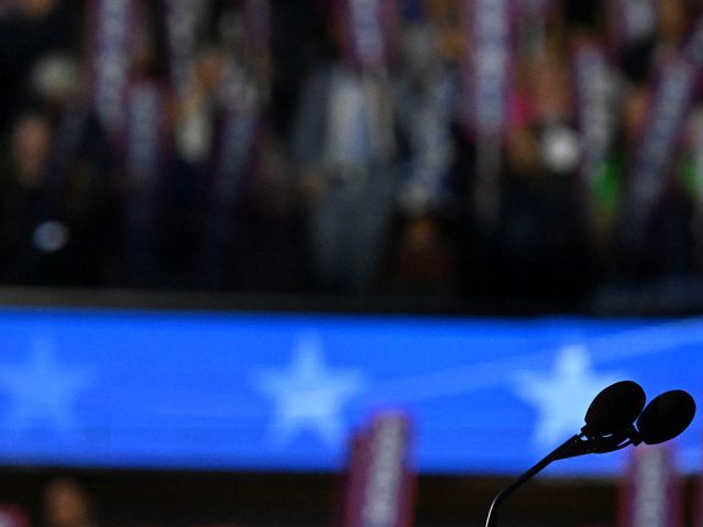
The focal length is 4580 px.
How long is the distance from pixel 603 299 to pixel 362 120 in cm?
131

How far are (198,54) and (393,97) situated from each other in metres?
0.72

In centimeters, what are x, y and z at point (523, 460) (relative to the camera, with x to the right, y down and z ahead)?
(56, 64, 1487)

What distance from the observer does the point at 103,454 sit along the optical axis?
14.8 m

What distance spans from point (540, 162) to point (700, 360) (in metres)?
1.06

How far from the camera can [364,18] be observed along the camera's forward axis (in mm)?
15977

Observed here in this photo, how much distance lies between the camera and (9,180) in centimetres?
1517

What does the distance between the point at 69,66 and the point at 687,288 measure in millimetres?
2499

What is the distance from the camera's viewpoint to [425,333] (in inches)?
582

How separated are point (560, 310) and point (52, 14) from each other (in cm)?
237

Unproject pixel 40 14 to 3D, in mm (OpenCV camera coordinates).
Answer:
(-1085, -866, 16004)

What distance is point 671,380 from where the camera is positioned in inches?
573

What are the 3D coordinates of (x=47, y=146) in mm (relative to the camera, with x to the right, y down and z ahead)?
(-1000, -384, 15121)

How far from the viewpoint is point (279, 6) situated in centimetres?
1652

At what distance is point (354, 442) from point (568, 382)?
713 millimetres

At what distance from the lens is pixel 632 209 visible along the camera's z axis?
15.1 metres

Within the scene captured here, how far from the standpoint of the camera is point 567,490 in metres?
15.1

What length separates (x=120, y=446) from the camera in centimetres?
1480
